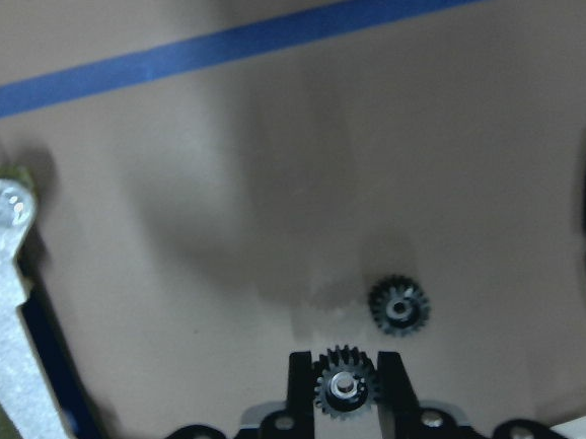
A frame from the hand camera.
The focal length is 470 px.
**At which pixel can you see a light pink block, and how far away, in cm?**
Not in this picture

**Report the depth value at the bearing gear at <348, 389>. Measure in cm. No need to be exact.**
15 centimeters

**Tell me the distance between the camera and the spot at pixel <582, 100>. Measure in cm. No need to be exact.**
16 centimeters

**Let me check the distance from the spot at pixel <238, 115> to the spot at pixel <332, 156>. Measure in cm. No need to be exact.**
3 centimeters

